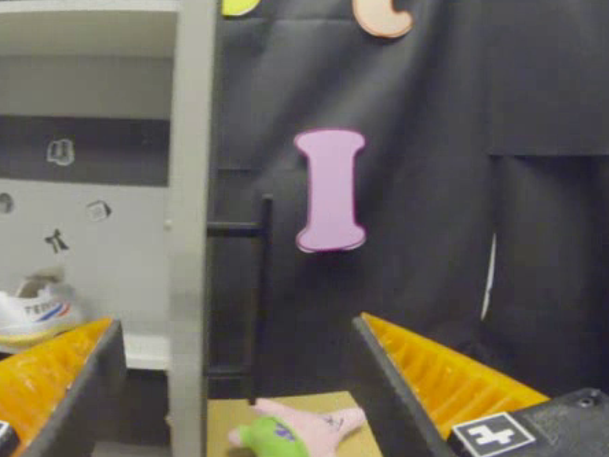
From the lens, the spot at pixel <17, 449> is about 71 mm away.
With the spot at pixel <45, 321> set to zero depth, the spot at pixel <154, 271> sits at 249 mm.
The spot at pixel <554, 291> has a depth from the camera of 969 mm.
The estimated depth of the spot at pixel <324, 454> from the camera is 732 mm.
From the viewpoint of this photo, the spot at pixel <556, 180> is 941 mm away.
